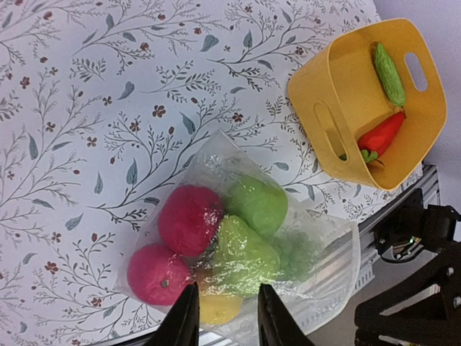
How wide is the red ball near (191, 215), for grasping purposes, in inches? 2.3
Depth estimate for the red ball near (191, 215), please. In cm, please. 23.8
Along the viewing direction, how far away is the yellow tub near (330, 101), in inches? 9.9
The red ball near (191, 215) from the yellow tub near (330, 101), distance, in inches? 7.6
